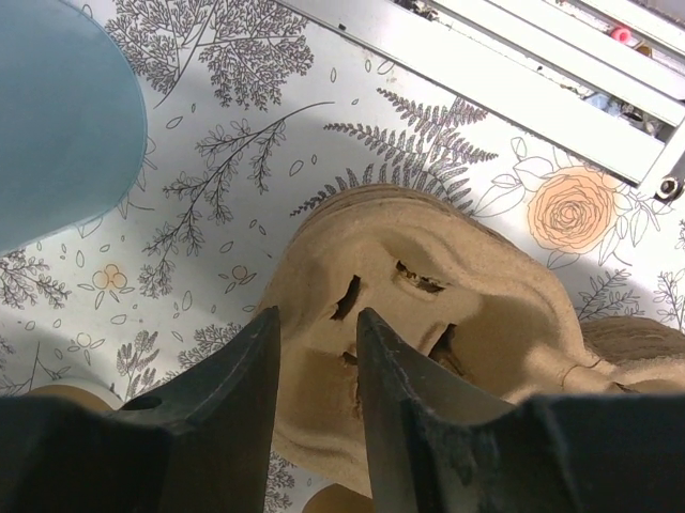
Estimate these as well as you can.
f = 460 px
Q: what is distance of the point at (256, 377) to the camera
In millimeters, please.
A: 89 mm
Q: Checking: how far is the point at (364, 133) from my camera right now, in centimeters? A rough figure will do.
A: 21 cm
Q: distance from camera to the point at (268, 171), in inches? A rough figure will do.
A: 8 in
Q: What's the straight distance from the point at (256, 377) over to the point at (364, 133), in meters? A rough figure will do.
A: 0.15 m
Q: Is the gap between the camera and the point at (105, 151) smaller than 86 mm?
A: no
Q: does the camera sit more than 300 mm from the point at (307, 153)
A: no
